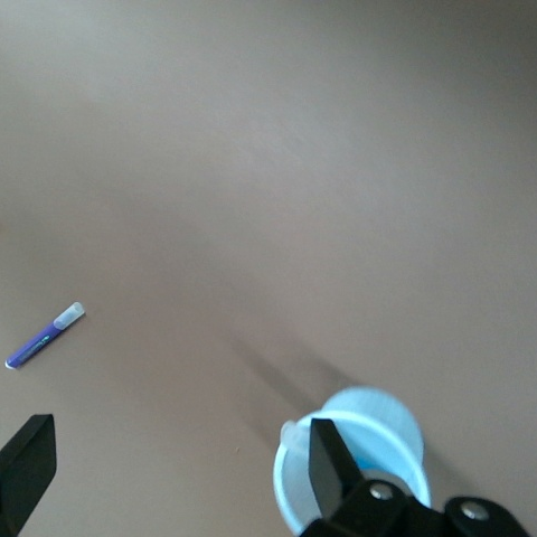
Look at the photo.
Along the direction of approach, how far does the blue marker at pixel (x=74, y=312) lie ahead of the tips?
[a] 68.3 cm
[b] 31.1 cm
b
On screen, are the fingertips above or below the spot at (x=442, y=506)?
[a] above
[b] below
a
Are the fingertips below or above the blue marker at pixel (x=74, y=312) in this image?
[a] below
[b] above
a
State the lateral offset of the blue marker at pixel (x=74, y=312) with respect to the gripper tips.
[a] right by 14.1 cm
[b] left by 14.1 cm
b
